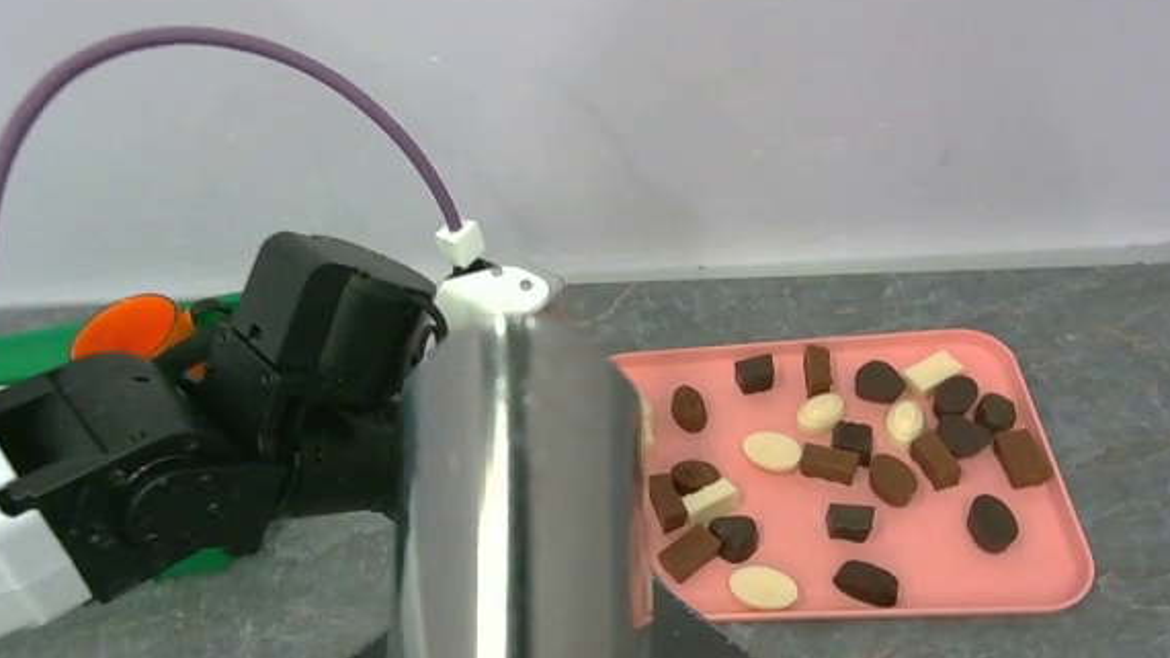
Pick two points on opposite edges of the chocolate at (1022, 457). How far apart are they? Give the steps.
Actual size ≈ 3.8 cm
Edges: (1009, 431), (1036, 484)
Size in the image = √((1036 − 1009)² + (484 − 431)²) = 59 px
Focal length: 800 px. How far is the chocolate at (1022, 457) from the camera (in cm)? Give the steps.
Depth = focal length × actual size / size in the image = 800 × 3.8 / 59 = 51.5 cm
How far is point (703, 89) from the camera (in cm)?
57.6
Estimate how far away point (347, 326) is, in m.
0.307
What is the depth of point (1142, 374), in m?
0.544
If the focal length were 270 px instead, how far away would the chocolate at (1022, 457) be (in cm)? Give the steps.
Depth = focal length × actual size / size in the image = 270 × 3.8 / 59 = 17.4 cm
